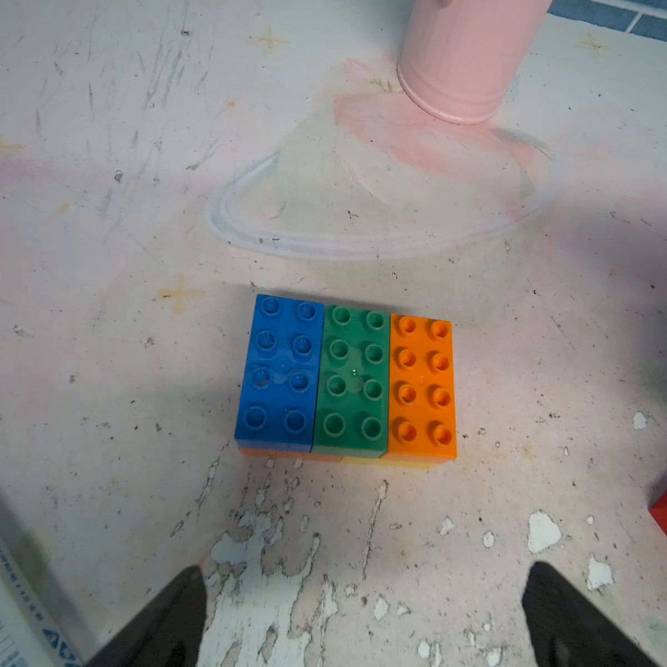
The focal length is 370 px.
Query: If a sheet were pulled sideways across the picture so it covered the orange brick at (420,339) before the blue brick at (279,385), which side would it come from, right or left?
A: right
B: left
Result: A: right
Query: Printed on a clear overhead transparency and flipped over, which side of the blue brick at (279,385) would the orange brick at (420,339) show up on, left or right?
A: right
B: left
Result: B: left
